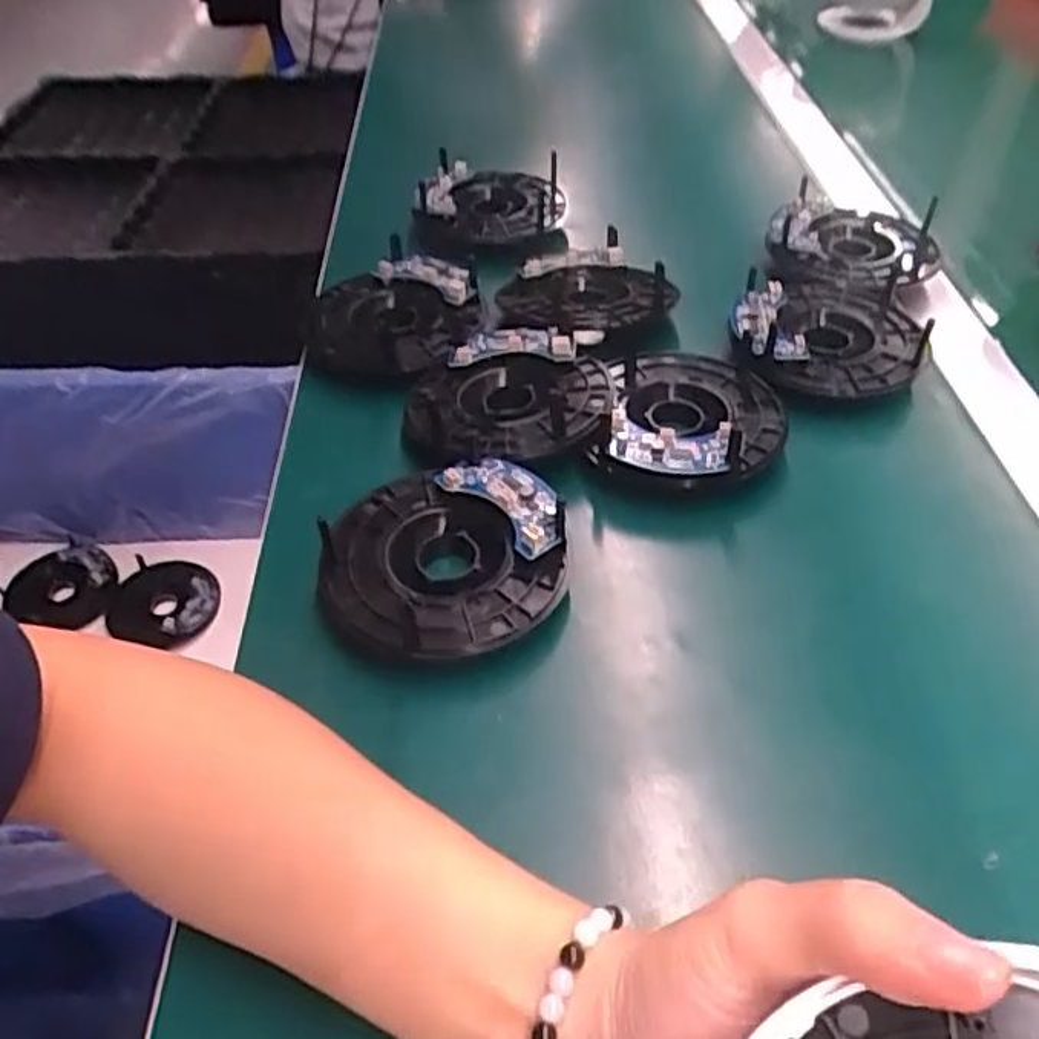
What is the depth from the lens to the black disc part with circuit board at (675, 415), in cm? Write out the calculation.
Edge pixels: (586, 448), (783, 447)
Physical size across the line of sight ~ 9.5 cm
Size in the image = sqrt((783 - 586)**2 + (448 - 447)**2) = 197 px
Focal length ~ 880 px
Distance from the camera = focal length * physical size / size in the image = 880 * 9.5 / 197 = 42.4 cm
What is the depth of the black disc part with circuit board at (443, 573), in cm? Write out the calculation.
Edge pixels: (317, 567), (569, 568)
Physical size across the line of sight ~ 10.4 cm
Size in the image = sqrt((569 - 317)**2 + (568 - 567)**2) = 252 px
Distance from the camera = focal length * physical size / size in the image = 880 * 10.4 / 252 = 36.3 cm
